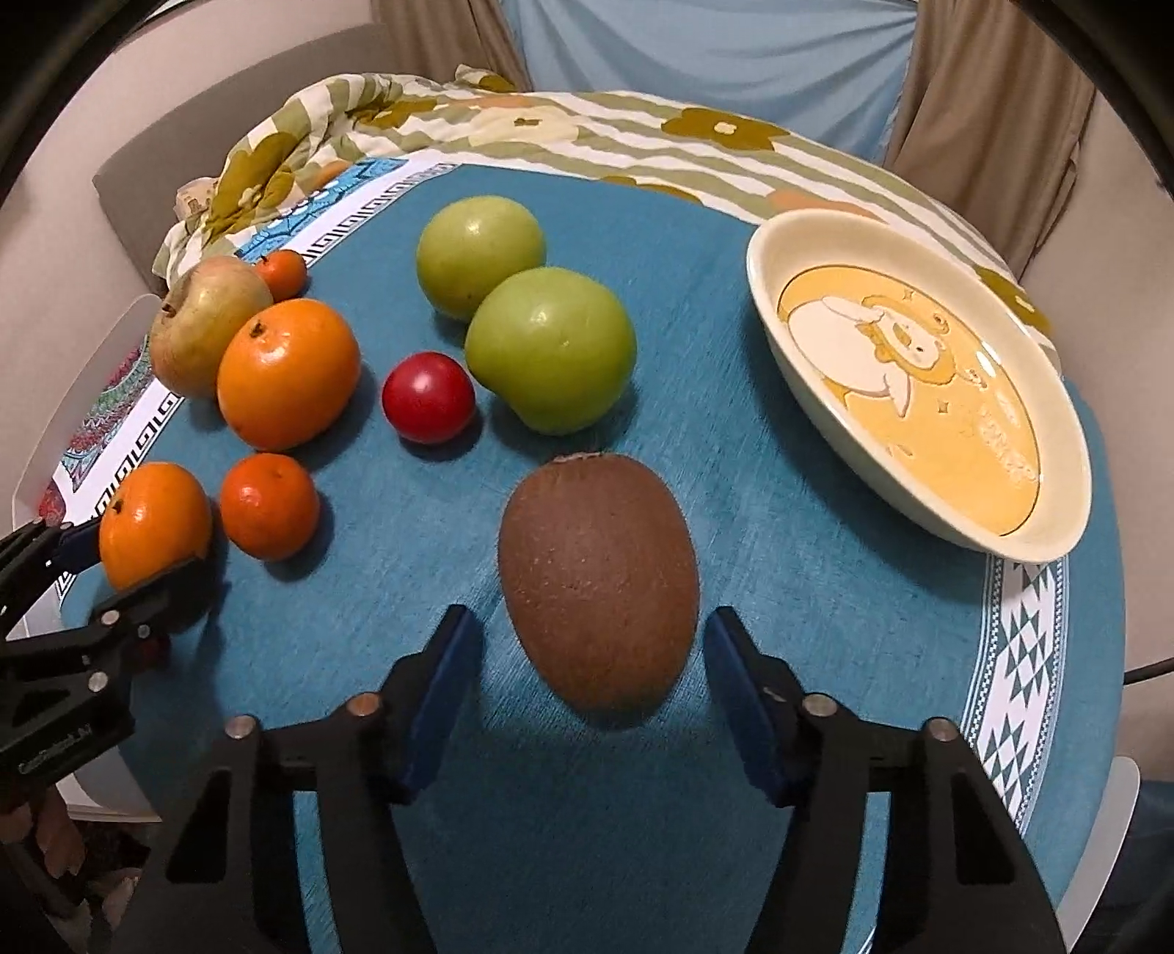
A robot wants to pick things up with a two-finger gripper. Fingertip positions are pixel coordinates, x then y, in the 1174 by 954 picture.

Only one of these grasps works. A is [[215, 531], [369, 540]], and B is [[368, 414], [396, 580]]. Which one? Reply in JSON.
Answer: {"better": "A", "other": "misses"}

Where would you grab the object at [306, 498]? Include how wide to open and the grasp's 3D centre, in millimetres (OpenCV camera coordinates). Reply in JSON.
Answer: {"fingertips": [[246, 588], [331, 453]], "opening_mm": 59, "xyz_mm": [-106, 6, 133]}

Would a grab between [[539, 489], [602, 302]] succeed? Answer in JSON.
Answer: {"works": true}

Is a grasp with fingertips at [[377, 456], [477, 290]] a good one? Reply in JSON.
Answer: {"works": false, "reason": "misses"}

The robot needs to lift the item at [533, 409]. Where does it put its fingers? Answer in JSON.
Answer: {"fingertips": [[444, 390], [665, 365]]}

